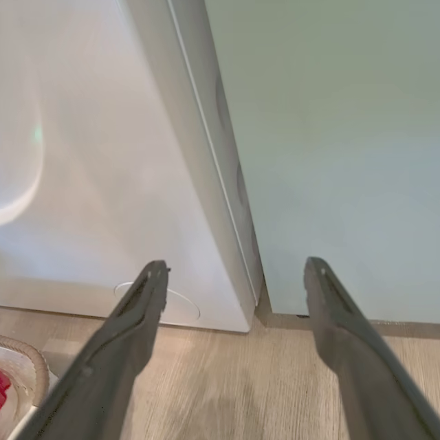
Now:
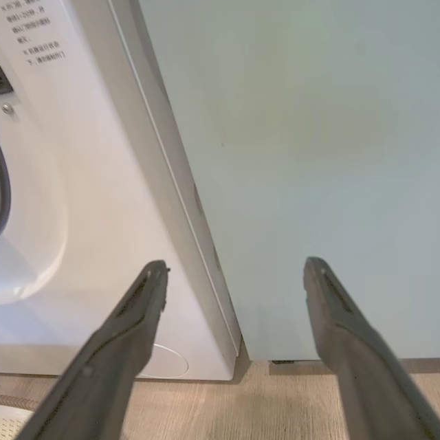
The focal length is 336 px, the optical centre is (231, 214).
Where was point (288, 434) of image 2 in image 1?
[311, 397]
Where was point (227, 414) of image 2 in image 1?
[241, 368]
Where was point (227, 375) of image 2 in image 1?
[244, 327]
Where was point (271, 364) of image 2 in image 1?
[295, 318]
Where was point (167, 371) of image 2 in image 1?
[176, 317]
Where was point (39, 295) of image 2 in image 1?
[22, 222]
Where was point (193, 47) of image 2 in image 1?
out of view
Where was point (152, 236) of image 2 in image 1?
[154, 145]
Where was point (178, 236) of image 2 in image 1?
[190, 148]
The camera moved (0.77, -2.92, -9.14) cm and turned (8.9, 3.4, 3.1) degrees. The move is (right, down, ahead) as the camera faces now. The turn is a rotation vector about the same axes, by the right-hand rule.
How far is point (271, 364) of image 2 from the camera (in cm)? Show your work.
Match in image 1: (295, 318)
Lens distortion: small
Corrected for the turn = (295, 318) rotated by (-8.9, -3.4, -3.1) degrees = (285, 374)
Disparity in x = 285 - 271 = 14 px
Pixels from centre = 285 - 231 = 54 px
Depth = (focal length × move right - pixels from centre × move ahead) / disparity = (336 × 0.77 - 54 × (-9.14)) / 14 = (258.72 - (-493.56)) / 14 = 752.28 / 14 = 53.7 cm
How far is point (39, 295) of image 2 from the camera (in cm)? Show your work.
Match in image 1: (22, 222)
Lens distortion: small
Corrected for the turn = (22, 222) rotated by (-8.9, -3.4, -3.1) degrees = (-9, 289)
Disparity in x = -9 - 39 = -48 px
Pixels from centre = -9 - 231 = -240 px
Depth = (focal length × move right - pixels from centre × move ahead) / disparity = (336 × 0.77 - (-240) × (-9.14)) / (-48) = (258.72 - 2193.6) / (-48) = -1934.88 / (-48) = 40.3 cm
